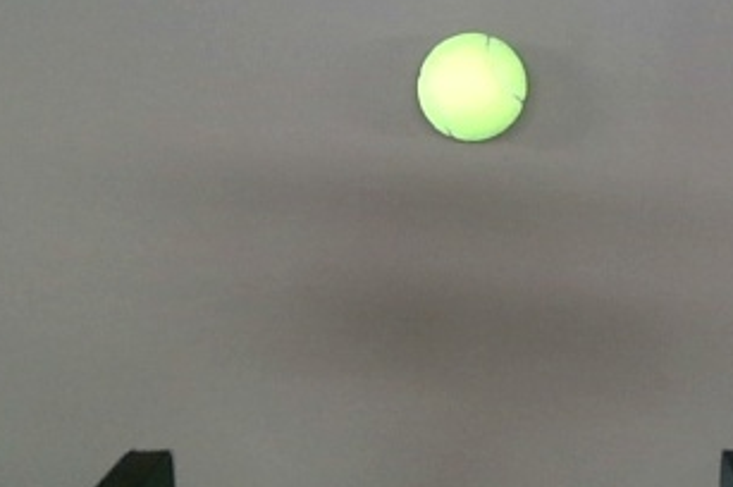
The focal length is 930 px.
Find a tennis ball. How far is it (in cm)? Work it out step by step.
Pixel: (471, 82)
Opposite edges: (419, 87), (526, 87)
Apparent size = 526 - 419 = 107 px
True size ≈ 6.6 cm
Depth = focal length · true size / apparent size = 930 · 6.6 / 107 = 57.4 cm
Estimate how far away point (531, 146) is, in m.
0.606
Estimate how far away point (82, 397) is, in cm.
63.7
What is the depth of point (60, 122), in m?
0.605
